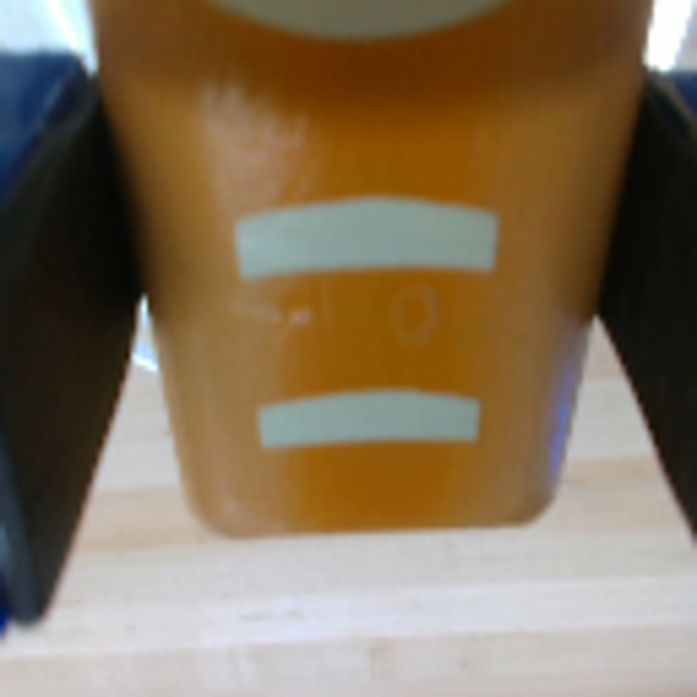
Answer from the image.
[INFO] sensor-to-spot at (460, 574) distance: 334 millimeters
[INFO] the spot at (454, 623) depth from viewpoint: 346 millimeters
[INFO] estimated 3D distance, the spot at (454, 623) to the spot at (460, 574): 24 millimeters
